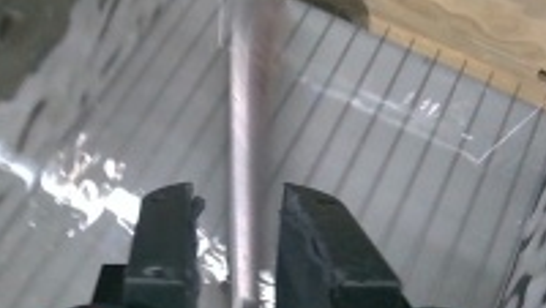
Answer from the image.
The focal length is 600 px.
lens-to-thin silver utensil at column 241, row 121 distance: 0.212 meters
lens-to-spot at pixel column 148, row 61 distance: 0.219 meters
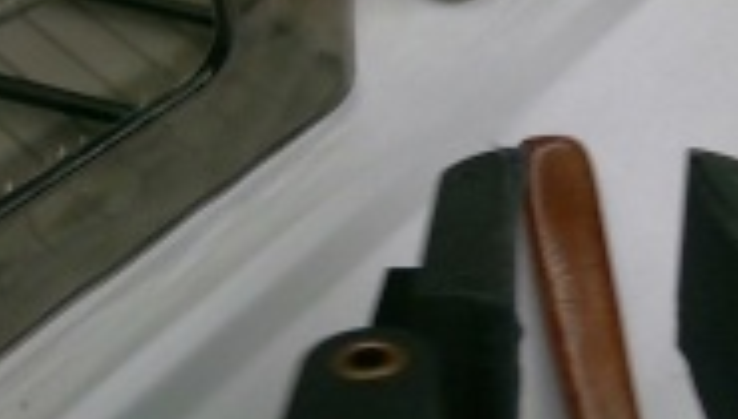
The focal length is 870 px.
lens-to-handle at column 600, row 389 distance: 0.147 meters
lens-to-spot at pixel column 277, row 253 distance: 0.173 meters
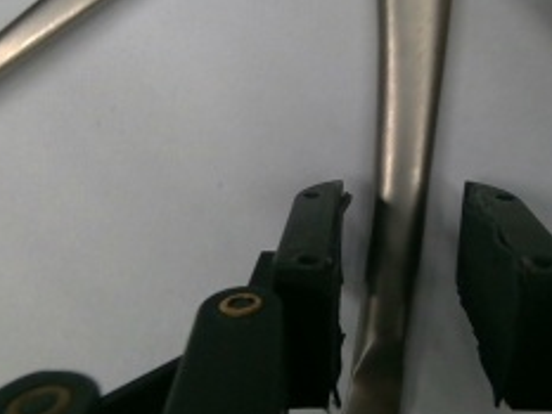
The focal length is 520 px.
lens-to-steel table knife at column 413, row 55 distance: 0.102 meters
lens-to-spot at pixel column 136, row 292 distance: 0.118 meters
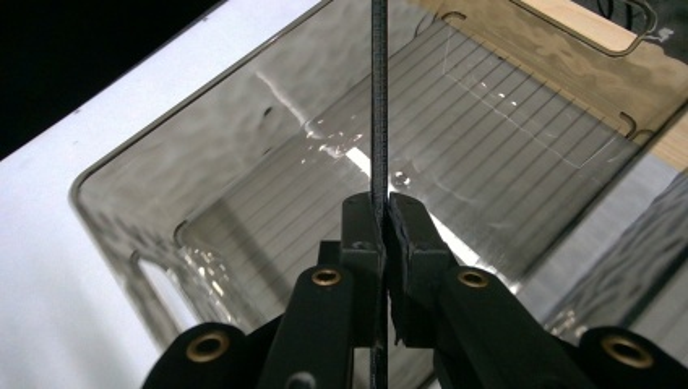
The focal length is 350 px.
lens-to-spot at pixel column 148, row 209 distance: 0.194 meters
lens-to-spot at pixel column 43, row 294 distance: 0.224 meters
